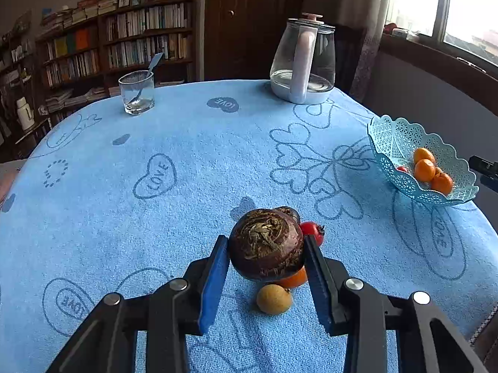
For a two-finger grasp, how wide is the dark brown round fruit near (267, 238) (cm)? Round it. 4 centimetres
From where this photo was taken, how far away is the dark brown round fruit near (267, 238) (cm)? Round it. 11 centimetres
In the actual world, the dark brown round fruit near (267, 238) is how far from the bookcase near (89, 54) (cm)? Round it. 225 centimetres
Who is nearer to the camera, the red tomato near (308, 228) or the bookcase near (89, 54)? the red tomato
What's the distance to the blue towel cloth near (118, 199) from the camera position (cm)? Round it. 24 centimetres
